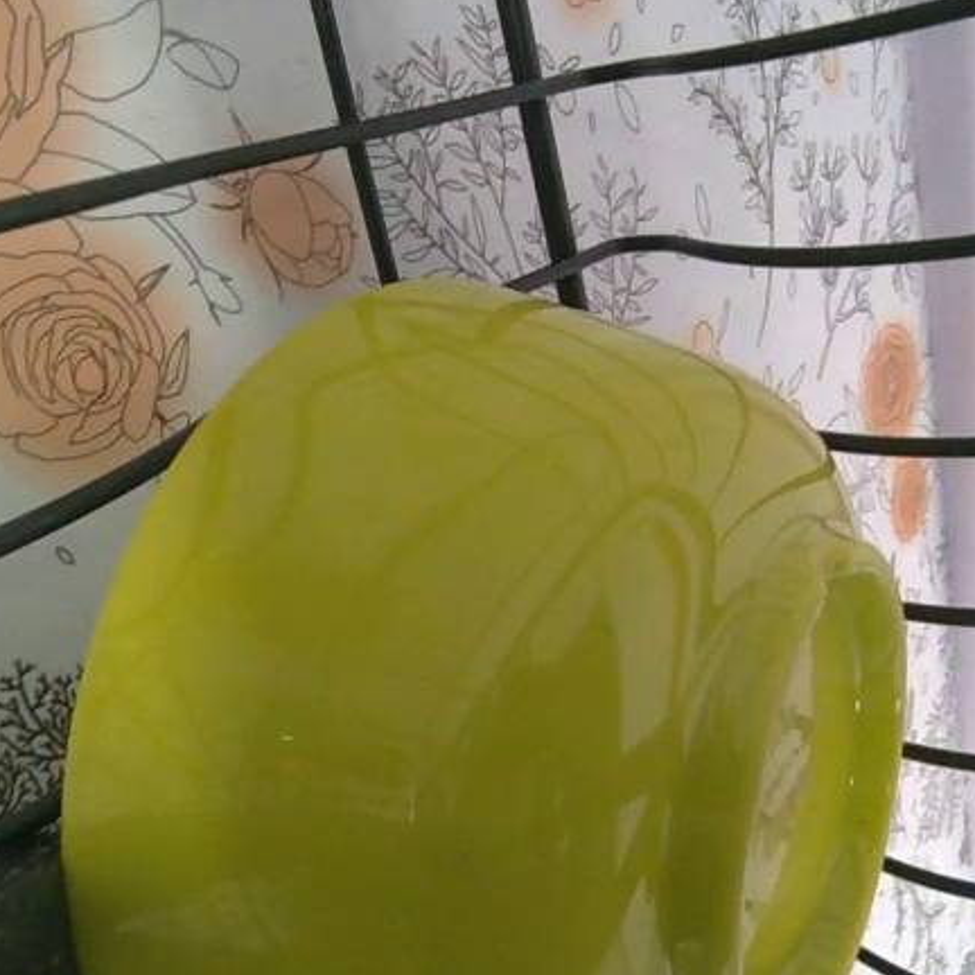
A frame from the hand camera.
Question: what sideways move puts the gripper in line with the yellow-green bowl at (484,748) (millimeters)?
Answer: 7 mm to the left

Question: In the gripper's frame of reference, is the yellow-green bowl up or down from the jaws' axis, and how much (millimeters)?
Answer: 25 mm up

